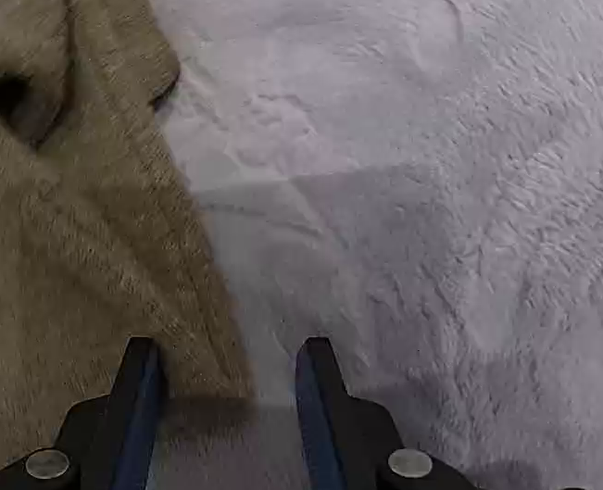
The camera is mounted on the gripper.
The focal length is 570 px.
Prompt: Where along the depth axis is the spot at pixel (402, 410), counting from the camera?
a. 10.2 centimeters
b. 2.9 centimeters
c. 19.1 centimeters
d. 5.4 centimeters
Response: a.

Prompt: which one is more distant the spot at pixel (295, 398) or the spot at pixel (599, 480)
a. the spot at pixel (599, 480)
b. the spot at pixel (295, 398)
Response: b.

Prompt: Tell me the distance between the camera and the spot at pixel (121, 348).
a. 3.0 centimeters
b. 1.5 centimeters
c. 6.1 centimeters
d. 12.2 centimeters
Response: d.

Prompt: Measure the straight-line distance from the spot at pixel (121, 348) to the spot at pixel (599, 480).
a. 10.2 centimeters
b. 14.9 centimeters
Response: a.

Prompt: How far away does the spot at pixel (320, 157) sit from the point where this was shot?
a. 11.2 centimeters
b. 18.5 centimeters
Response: a.

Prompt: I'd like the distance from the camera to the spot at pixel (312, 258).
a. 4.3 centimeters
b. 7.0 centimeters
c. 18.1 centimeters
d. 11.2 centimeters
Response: d.

